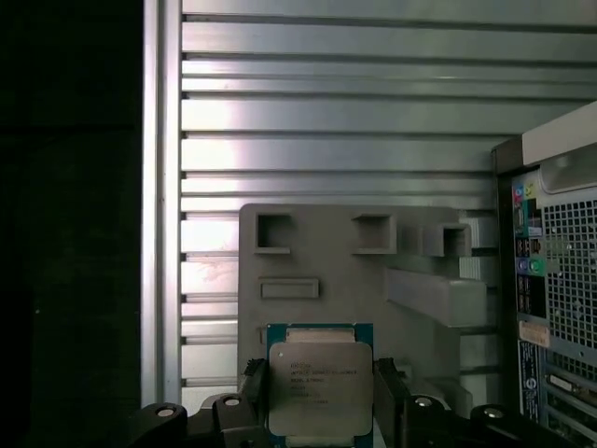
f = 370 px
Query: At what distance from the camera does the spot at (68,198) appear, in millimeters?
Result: 1154
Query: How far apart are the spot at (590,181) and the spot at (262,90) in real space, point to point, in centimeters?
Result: 29.0
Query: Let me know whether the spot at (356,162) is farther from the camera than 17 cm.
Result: yes
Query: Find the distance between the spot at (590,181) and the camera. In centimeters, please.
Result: 27.4
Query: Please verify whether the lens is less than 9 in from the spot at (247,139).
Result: no
